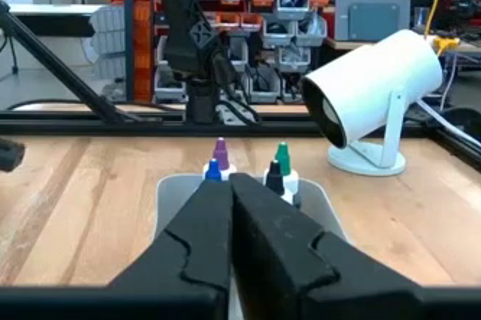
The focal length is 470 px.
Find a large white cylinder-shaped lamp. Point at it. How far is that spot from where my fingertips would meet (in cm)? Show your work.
Where the fingertips would meet: at (228, 189), depth: about 10.9 cm
Large white cylinder-shaped lamp: at (361, 91), depth: about 57.5 cm
Ahead = object depth - fingertip depth = 57.5 - 10.9 = 46.6 cm
Right of the fingertips: about 21.0 cm
Down from the fingertips: about -4.2 cm
Straight-line distance = sqrt(ahead^2 + right^2 + down^2) = sqrt(46.6^2 + 21.0^2 + (-4.2)^2) = 51.3 cm
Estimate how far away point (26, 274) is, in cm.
40.8
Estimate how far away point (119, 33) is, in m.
2.650
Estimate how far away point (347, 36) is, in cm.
222.4
